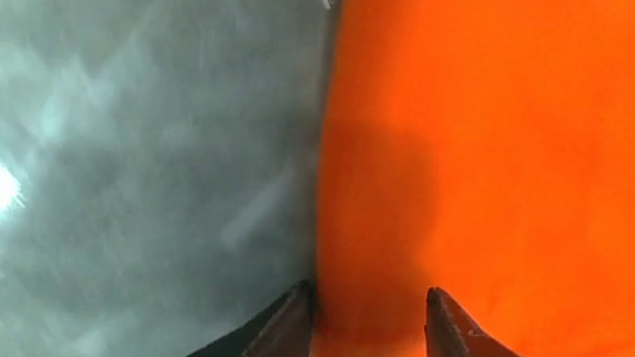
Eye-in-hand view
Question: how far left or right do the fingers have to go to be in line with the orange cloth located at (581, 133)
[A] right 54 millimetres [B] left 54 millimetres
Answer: A

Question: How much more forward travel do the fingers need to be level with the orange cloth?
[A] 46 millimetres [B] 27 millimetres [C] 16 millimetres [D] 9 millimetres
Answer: B

